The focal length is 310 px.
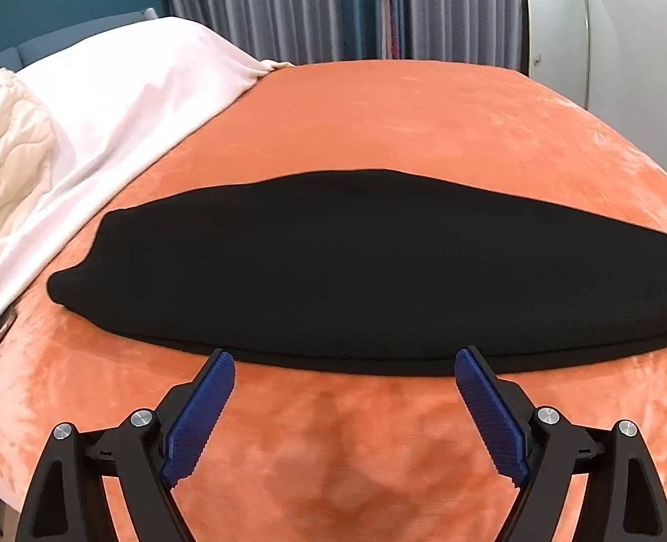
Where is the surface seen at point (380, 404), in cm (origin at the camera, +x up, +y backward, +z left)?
(-7.5, -16.3, -2.6)

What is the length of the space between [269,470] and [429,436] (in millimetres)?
87

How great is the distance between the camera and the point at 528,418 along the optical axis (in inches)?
2.60

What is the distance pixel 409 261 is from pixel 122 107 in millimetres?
627

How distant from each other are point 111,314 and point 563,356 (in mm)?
354

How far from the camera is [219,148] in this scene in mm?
506

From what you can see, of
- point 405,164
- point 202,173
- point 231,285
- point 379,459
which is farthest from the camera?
point 202,173

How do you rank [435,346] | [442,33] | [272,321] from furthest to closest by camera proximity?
1. [442,33]
2. [272,321]
3. [435,346]

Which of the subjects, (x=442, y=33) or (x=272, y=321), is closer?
(x=272, y=321)

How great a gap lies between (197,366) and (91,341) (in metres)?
0.124

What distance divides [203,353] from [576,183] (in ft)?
1.568

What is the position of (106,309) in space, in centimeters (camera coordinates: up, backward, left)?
(-3.6, -23.0, 20.8)

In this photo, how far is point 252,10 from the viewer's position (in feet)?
4.477

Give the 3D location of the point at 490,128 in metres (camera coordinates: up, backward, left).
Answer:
(0.261, -0.477, -0.285)

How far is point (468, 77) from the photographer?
844mm

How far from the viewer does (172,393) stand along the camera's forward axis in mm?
83

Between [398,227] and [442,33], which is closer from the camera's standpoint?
[398,227]

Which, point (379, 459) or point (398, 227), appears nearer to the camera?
point (379, 459)

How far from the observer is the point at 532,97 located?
2.228 feet

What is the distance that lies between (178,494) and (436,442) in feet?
0.481

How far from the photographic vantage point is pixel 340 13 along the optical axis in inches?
53.85

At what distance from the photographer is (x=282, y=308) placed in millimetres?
214

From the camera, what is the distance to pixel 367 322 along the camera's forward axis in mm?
198
